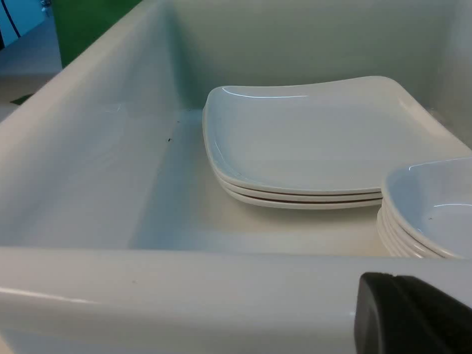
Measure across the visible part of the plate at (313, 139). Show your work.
True size ≈ 23.6 cm
Edge pixels: (205, 145), (446, 129)
Size in pixels = √((446 - 205)² + (145 - 129)²) = 242 px
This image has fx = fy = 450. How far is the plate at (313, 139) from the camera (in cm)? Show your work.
Depth = focal length · true size / size in pixels = 450 · 23.6 / 242 = 43.9 cm
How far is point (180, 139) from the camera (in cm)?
52.3
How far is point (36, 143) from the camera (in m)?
0.250
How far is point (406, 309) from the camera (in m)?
0.095
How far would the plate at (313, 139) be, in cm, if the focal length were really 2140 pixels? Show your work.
Depth = focal length · true size / size in pixels = 2140 · 23.6 / 242 = 208.7 cm
